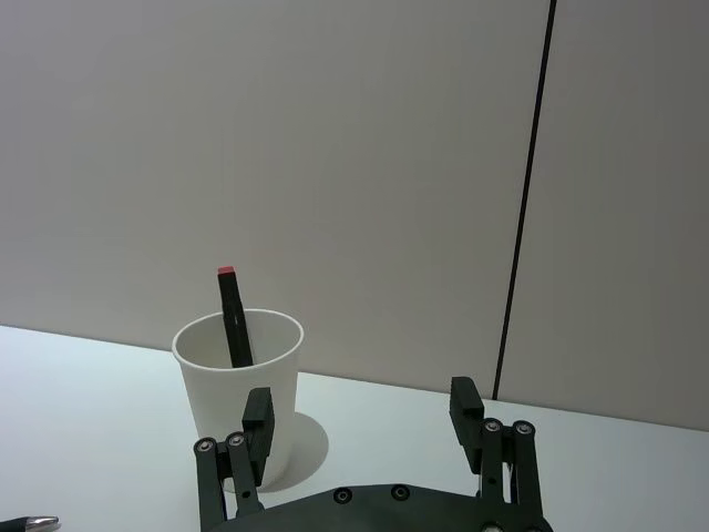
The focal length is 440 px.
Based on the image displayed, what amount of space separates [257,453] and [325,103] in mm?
303

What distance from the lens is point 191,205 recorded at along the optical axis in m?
0.438

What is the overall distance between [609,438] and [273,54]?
0.432 m

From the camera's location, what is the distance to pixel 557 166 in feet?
1.130

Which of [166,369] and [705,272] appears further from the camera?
[166,369]

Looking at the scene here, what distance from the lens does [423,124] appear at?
0.358m

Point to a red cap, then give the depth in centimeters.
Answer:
[226, 270], 34.1 centimeters

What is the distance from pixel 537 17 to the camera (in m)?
0.311

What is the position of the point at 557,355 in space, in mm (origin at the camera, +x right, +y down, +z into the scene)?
(192, 83, 404)

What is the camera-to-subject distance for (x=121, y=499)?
1.079 ft

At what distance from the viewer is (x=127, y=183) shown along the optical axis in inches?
17.49

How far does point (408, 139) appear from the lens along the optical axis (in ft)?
1.198

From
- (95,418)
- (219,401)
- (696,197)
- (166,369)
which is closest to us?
(219,401)

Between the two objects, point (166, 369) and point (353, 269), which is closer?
point (353, 269)

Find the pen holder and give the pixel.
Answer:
(240, 390)

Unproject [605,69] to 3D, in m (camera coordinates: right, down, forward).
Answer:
(0.183, -0.142, 0.312)

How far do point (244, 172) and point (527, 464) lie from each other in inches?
13.93

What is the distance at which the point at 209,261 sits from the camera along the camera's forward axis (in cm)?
45.8

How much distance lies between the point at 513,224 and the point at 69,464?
422 millimetres
